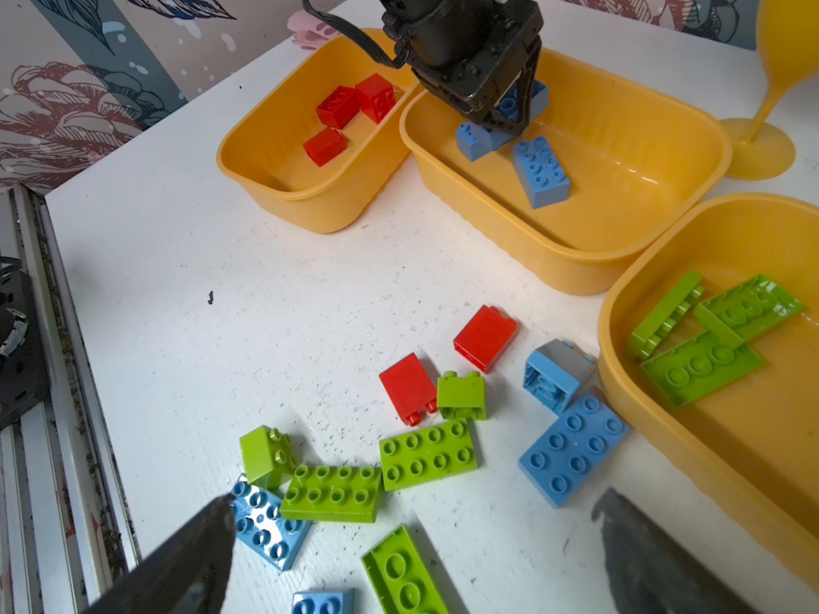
Q: Pushing the small red lego located at x=488, y=332 in a straight line until it touches the small green brick located at x=328, y=494: which way does the small red lego located at x=488, y=332 travel in the camera's view, right or left?
A: left
Q: Which side of the tray located at x=812, y=446 do I nudge, right or left, so it ends up farther from the middle of the image?
A: left
Q: To pan the camera from the small red lego located at x=488, y=332 toward the small green brick located at x=328, y=494, which way should it not turn, right or left?
A: right
Q: Which side of the image centre is crowded by the tray located at x=812, y=446, right or left?
A: right
